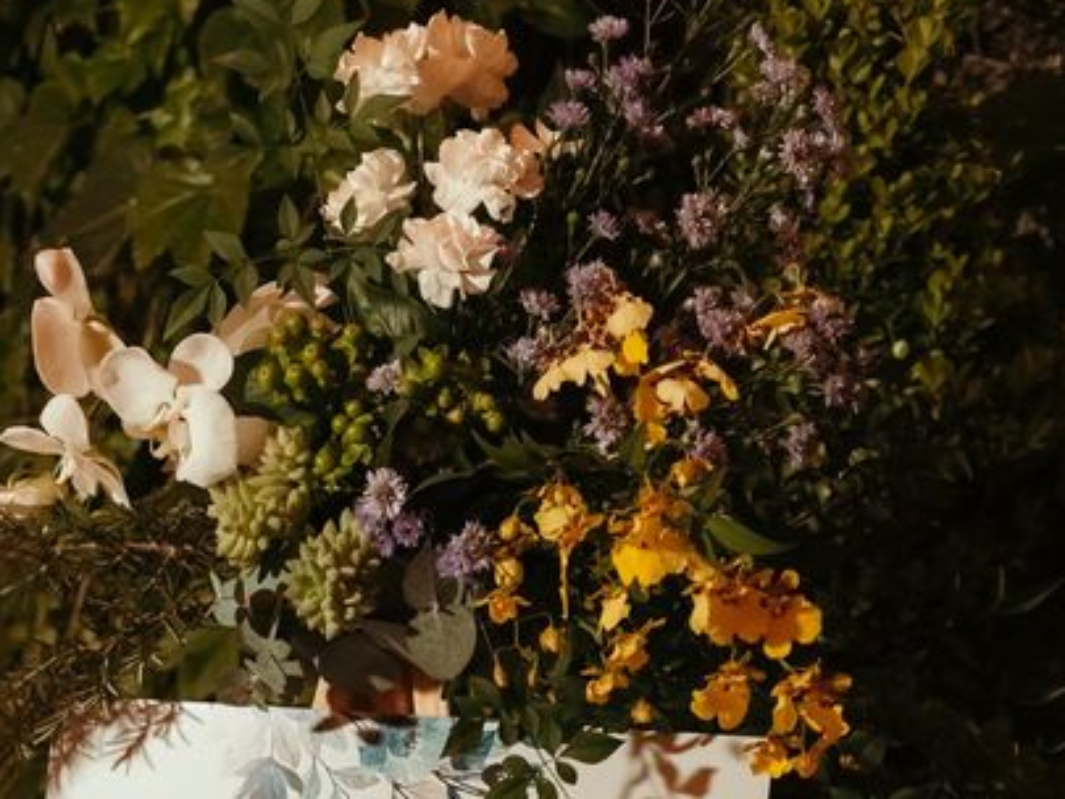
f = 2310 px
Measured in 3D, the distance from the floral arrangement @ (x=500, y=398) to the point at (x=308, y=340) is 0.11 m.
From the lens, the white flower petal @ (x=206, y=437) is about 1.25 m away.
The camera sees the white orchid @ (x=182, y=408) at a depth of 1.27 m.
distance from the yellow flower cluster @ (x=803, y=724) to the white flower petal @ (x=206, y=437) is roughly 0.37 m
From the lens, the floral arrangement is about 1.27 m away.
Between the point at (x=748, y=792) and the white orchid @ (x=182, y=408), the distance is 0.37 m.
